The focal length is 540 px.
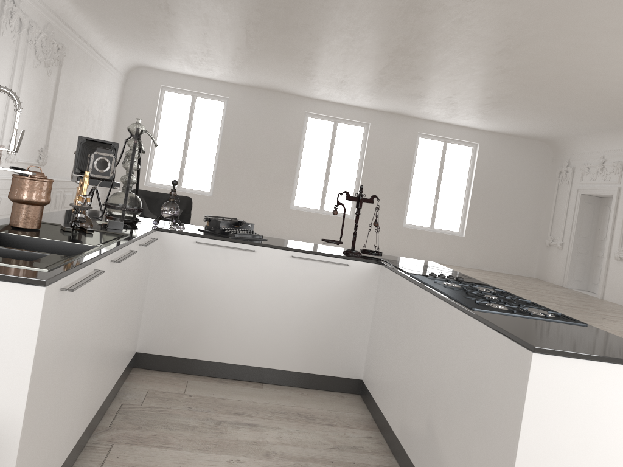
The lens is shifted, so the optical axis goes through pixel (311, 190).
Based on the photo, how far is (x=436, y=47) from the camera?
8.27 m

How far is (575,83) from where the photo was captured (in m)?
8.96

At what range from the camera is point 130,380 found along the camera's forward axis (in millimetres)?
3137

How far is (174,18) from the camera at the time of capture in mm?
9039

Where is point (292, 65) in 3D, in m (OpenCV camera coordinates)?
(-0.38, -2.55, 11.01)

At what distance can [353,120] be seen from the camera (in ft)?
47.4

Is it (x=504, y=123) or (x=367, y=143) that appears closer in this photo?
(x=504, y=123)

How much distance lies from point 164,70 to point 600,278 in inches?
460

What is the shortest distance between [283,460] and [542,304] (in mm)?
8373

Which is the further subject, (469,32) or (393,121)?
(393,121)

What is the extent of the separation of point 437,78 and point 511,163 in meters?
6.02

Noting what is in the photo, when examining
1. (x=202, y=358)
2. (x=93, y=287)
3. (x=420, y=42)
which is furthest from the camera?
(x=420, y=42)

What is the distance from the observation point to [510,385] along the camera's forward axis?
5.79 ft

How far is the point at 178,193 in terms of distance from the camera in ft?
45.6

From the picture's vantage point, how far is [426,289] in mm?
2655

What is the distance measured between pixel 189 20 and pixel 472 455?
844 centimetres

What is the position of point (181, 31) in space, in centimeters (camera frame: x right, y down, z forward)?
(-236, -289, 976)

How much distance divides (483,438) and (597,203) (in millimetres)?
13644

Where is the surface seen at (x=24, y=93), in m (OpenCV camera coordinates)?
(-4.26, -1.44, 7.99)

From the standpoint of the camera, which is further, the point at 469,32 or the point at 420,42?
the point at 420,42

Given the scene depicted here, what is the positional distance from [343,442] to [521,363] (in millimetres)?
1400

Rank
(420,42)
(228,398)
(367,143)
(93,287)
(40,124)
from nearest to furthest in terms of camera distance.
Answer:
1. (93,287)
2. (228,398)
3. (420,42)
4. (40,124)
5. (367,143)

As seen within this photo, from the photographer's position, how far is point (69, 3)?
8753 millimetres
